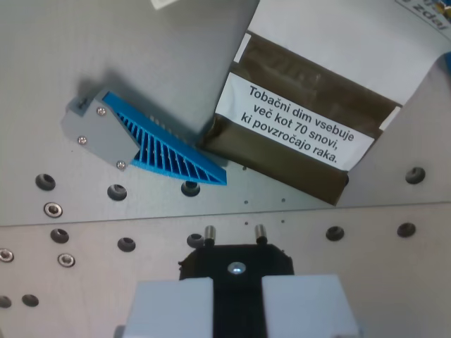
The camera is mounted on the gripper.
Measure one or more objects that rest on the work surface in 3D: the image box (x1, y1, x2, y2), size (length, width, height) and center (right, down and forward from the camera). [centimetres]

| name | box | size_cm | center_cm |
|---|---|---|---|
| brown tobacco pouch | [199, 32, 399, 205] | [14.0, 10.6, 1.6] | [6.1, -3.9, 37.6] |

